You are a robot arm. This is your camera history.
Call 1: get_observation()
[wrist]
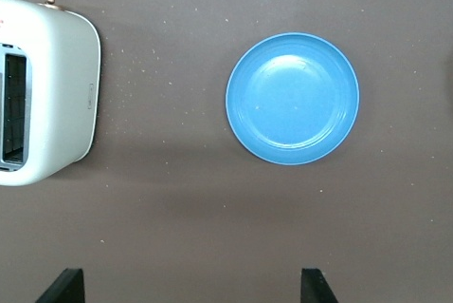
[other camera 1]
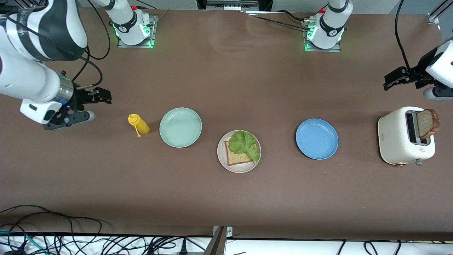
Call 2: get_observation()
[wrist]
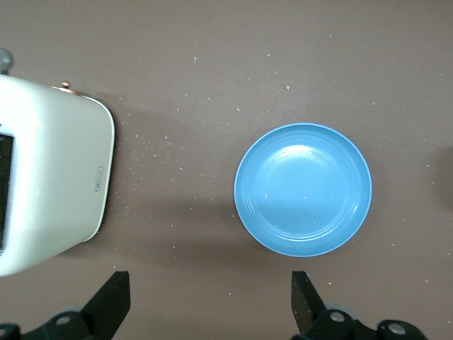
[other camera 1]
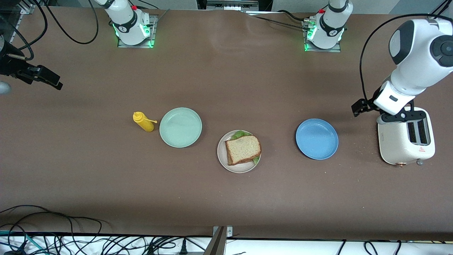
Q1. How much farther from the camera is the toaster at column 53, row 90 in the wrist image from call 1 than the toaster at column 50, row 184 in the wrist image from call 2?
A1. 5.0 inches

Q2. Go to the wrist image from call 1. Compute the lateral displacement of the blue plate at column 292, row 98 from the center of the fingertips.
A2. Right: 4.9 inches

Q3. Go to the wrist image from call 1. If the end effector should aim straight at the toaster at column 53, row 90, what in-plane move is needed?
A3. Left: 7.2 inches; up: 3.7 inches

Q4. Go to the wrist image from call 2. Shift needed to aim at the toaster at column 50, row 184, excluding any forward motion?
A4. Left: 7.5 inches; up: 1.5 inches

